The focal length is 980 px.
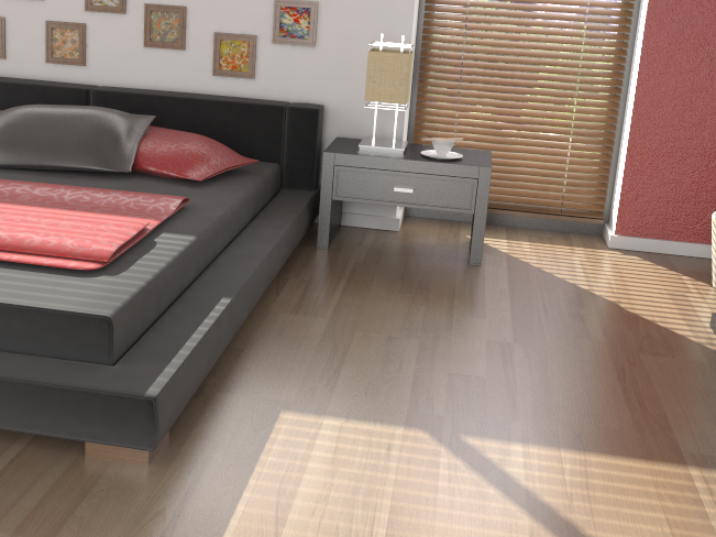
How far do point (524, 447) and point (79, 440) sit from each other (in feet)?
3.70

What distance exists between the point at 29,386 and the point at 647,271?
9.30ft

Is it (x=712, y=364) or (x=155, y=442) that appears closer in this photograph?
(x=155, y=442)

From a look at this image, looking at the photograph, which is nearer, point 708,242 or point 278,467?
point 278,467

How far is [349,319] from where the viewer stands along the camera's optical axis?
339cm

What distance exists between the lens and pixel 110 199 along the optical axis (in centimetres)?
334

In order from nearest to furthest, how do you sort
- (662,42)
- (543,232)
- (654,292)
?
(654,292), (662,42), (543,232)

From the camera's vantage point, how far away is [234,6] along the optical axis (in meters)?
4.38

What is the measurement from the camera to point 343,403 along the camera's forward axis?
2.75 meters

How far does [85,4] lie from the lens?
445 cm

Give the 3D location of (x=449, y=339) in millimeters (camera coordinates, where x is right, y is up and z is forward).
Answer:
(302, -234, 3289)

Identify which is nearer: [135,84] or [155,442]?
[155,442]

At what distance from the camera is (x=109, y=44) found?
4.50 metres

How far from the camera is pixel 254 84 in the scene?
4476 mm

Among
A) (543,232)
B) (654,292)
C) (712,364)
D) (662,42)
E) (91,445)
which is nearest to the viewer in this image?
(91,445)

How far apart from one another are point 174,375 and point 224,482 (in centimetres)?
29

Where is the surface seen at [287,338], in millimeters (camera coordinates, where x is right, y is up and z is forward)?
(-229, -226, 3177)

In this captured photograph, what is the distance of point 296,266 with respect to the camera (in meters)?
3.92

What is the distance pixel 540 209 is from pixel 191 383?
2.66 m

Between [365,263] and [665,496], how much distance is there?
6.11ft

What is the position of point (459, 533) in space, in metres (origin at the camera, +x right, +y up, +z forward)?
(0.22, -0.57, 2.18)

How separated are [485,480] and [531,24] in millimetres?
2715

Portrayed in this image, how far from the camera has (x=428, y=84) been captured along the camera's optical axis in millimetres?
4651
